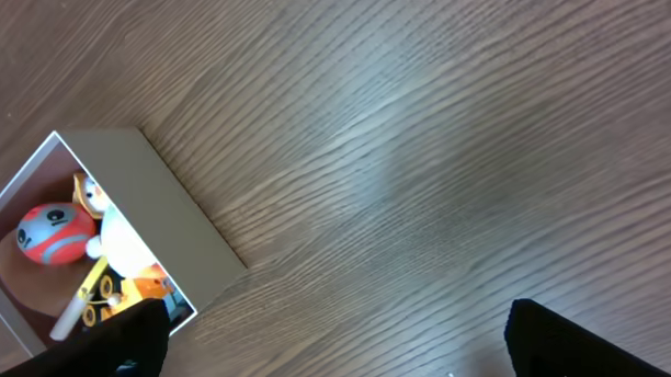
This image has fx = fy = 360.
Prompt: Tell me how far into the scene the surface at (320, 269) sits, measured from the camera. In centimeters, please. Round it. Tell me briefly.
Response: 36cm or so.

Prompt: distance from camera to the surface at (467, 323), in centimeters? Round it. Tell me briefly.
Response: Depth: 33cm.

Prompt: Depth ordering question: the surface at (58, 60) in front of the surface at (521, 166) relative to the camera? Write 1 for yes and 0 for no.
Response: 0

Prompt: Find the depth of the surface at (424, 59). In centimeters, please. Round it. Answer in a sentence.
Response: It's roughly 30cm from the lens.

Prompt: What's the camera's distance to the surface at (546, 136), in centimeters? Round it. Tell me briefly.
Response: Approximately 29cm.

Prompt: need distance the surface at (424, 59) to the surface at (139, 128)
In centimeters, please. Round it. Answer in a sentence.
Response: They're about 30cm apart.

